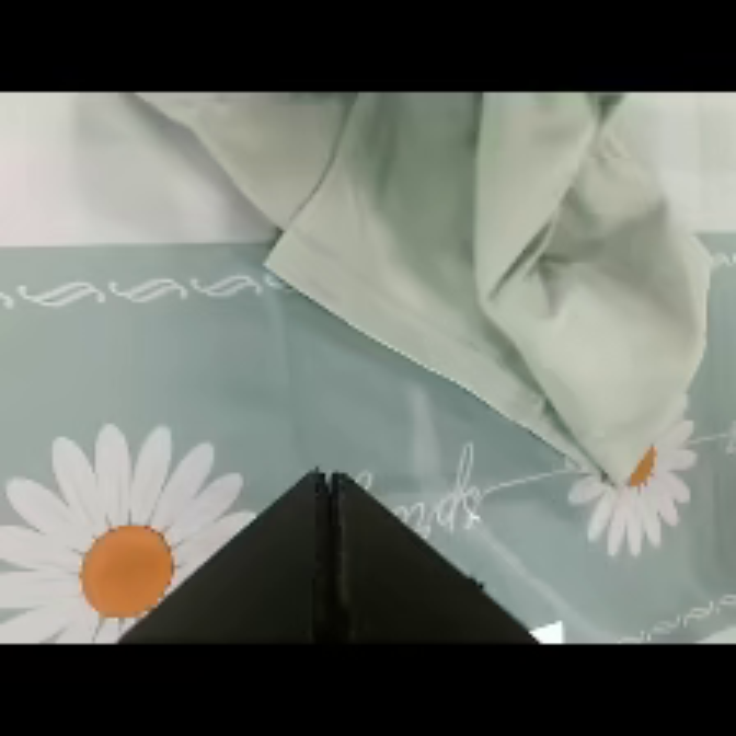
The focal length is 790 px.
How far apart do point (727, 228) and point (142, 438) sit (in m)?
0.414

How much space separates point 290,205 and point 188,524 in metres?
0.149

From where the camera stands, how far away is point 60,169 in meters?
0.308

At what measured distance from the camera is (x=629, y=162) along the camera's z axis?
0.470m

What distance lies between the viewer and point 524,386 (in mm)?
435

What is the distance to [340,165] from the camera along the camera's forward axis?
37.3 cm

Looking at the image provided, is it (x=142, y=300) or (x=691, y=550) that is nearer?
(x=142, y=300)

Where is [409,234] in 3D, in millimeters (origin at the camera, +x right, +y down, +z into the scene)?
(33, -73, 393)

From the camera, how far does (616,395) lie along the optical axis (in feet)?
1.489

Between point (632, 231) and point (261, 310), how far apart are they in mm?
243

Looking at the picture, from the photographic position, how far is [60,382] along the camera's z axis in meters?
0.308

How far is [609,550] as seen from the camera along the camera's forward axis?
1.537 feet

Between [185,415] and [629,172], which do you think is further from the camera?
[629,172]

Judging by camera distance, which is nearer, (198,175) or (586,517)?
(198,175)

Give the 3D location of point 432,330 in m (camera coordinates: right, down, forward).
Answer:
(0.045, -0.026, 0.402)

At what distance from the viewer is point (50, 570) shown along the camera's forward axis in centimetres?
30.5

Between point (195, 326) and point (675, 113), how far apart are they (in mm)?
348

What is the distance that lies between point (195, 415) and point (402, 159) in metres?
0.163

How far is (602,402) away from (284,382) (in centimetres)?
19.8

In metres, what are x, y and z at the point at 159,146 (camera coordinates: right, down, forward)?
(-0.076, -0.098, 0.328)

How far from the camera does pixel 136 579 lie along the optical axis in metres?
0.323
